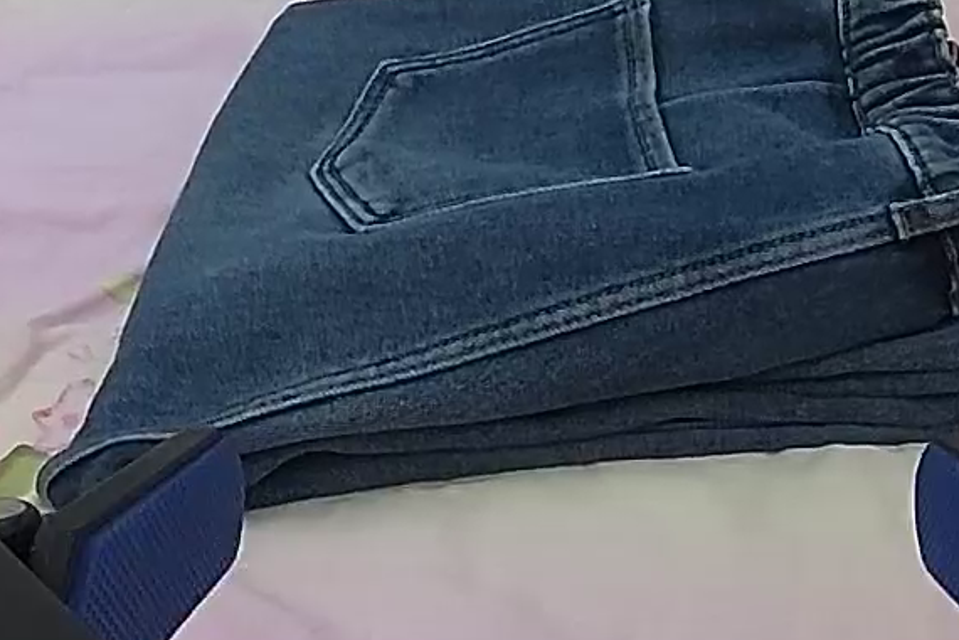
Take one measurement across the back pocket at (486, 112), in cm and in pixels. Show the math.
Physical size ≈ 12.4 cm
Edges: (331, 142), (655, 80)
Size in the image = √((655 − 331)² + (142 − 80)²) = 330 px
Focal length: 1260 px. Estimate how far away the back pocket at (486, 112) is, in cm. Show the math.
Depth = focal length × physical size ÷ size in the image = 1260 × 12.4 ÷ 330 = 47.3 cm
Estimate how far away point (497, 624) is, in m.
0.318
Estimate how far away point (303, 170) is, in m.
0.458
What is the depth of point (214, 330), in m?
0.378
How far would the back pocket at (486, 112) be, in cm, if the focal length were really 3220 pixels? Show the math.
Depth = focal length × physical size ÷ size in the image = 3220 × 12.4 ÷ 330 = 121.0 cm
